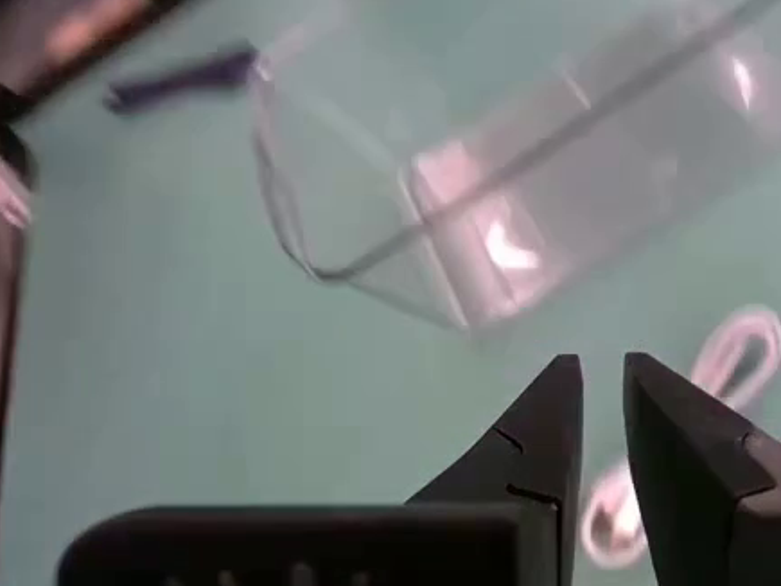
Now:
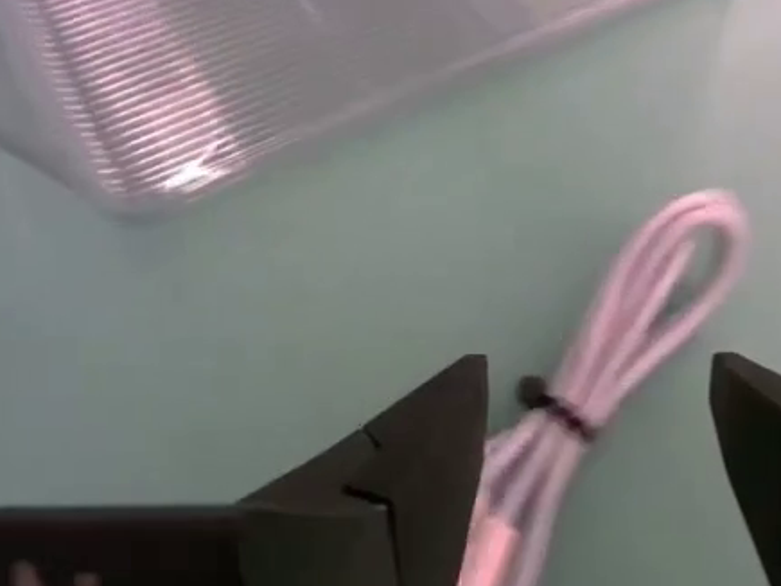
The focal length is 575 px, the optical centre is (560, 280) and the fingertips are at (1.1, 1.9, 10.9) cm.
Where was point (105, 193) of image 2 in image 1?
[459, 327]
